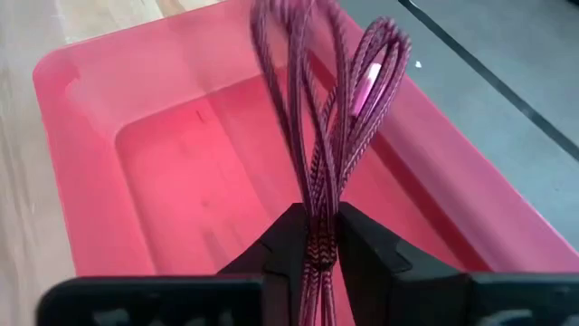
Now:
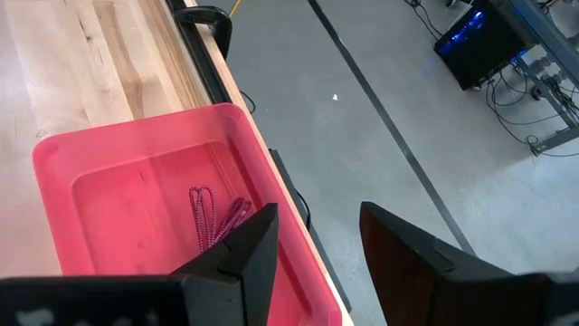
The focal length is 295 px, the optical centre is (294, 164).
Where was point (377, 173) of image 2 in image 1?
[492, 141]
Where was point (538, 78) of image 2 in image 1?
out of view
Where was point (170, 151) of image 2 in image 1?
[232, 83]
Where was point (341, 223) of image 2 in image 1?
hidden
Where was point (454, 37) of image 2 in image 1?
out of view
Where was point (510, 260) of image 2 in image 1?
out of view
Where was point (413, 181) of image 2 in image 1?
[546, 143]
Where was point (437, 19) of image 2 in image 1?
out of view
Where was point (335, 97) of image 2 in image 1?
[418, 64]
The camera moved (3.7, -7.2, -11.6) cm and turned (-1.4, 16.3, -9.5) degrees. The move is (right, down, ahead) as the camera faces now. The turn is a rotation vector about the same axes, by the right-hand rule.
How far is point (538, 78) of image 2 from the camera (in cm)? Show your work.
Same point in image 1: out of view, so can't triangulate
Depth ≈ 235.4 cm
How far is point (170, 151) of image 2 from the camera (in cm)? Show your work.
Same point in image 1: (232, 83)
Lens distortion: small
With the camera's turn undone = (232, 83) rotated by (1.4, -16.3, 9.5) degrees = (153, 49)
Parallax in y = 49 - 151 = -102 px
Pixels from centre = 49 - 164 = -115 px
Depth = (focal length × move down - pixels from centre × move ahead) / parallax = (295 × (-7.2) - (-115) × (-11.6)) / (-102) = (-2124 - 1334) / (-102) = -3458 / (-102) = 33.9 cm
